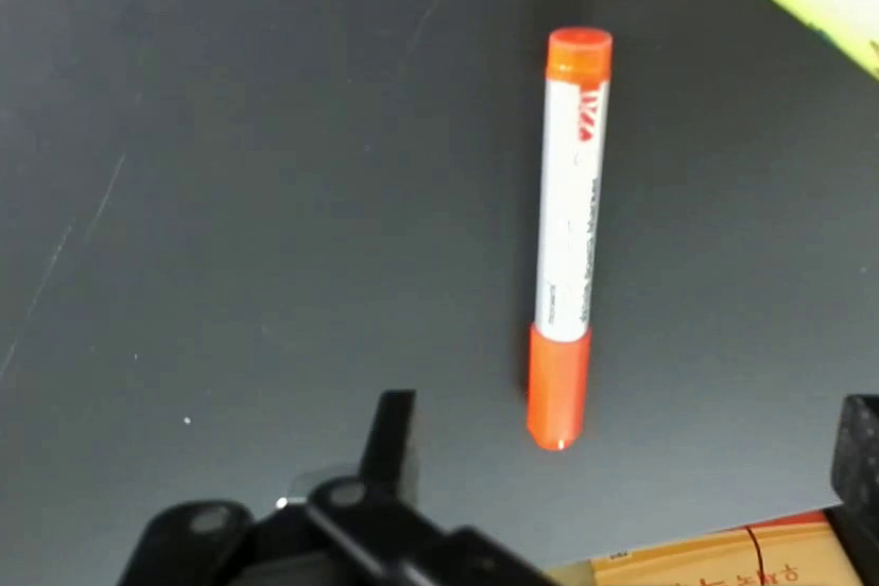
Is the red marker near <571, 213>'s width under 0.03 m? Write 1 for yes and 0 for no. 1
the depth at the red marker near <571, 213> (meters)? 0.224 m
